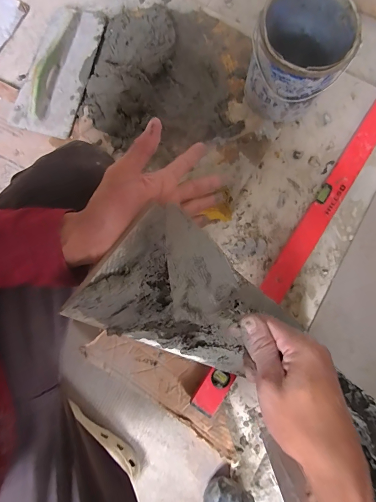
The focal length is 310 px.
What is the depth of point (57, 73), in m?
0.666
